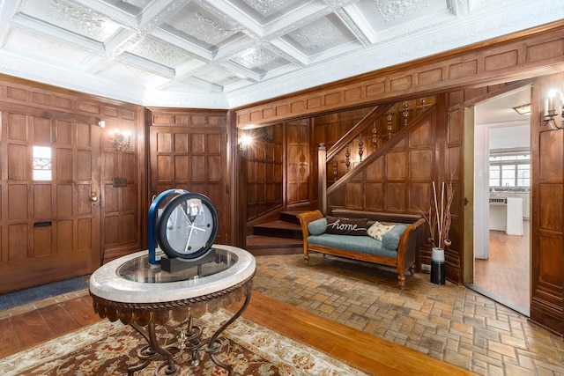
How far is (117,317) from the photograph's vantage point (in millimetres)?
1344

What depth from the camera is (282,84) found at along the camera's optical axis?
12.7 ft

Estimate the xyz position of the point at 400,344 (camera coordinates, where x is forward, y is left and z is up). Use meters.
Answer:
(2.20, -1.00, -1.32)

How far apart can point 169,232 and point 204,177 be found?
317cm

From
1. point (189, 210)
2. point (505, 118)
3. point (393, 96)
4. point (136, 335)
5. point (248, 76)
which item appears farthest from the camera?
point (505, 118)

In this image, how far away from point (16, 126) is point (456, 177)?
5.84m

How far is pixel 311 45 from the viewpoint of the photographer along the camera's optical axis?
303 cm

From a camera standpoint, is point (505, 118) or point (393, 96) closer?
point (393, 96)

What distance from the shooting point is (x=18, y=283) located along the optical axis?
3.29m

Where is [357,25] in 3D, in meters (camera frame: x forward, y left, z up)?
(2.53, -0.73, 1.57)

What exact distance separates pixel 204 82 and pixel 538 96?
13.6 feet

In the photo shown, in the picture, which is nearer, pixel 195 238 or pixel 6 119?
pixel 195 238

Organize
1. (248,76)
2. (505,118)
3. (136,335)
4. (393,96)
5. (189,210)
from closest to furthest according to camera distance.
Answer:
(189,210) → (136,335) → (393,96) → (248,76) → (505,118)

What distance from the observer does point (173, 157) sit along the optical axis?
4543 mm

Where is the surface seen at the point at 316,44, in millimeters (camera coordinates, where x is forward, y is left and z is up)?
(3004, -401, 1653)

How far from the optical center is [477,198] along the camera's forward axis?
4539 millimetres

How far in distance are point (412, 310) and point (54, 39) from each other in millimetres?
4750

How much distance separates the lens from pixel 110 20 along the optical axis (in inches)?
97.8

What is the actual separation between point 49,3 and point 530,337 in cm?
514

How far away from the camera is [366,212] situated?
4.64 m

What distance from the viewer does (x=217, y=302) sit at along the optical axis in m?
1.41

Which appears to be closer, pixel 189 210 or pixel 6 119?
pixel 189 210

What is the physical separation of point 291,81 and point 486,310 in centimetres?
364
